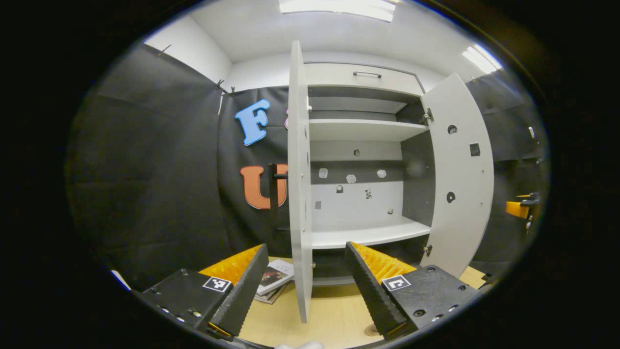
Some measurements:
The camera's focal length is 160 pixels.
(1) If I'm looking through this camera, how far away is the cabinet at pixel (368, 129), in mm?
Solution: 536 mm.
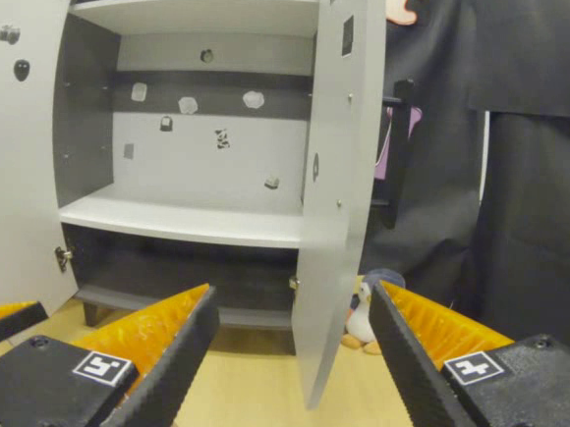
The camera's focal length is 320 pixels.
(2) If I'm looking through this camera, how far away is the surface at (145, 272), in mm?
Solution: 724 mm.
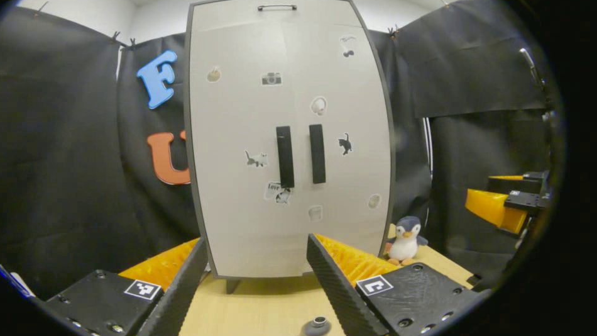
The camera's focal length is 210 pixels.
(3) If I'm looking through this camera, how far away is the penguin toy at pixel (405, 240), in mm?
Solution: 596 mm.
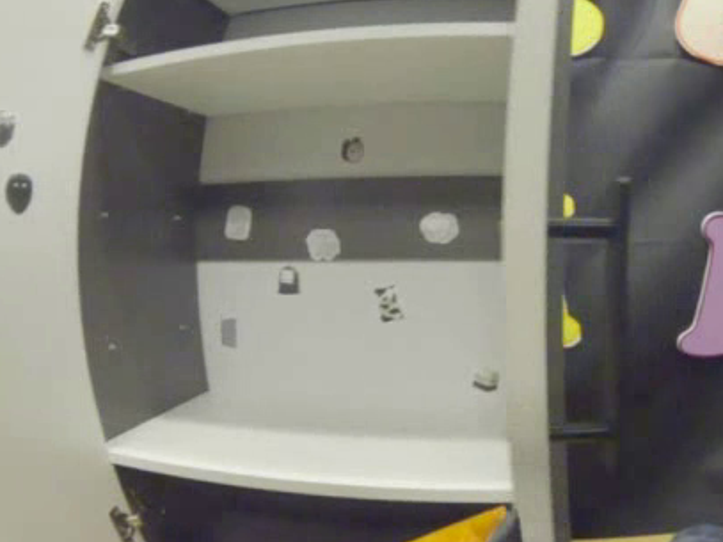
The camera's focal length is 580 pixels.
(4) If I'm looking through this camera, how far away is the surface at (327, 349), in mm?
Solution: 792 mm.
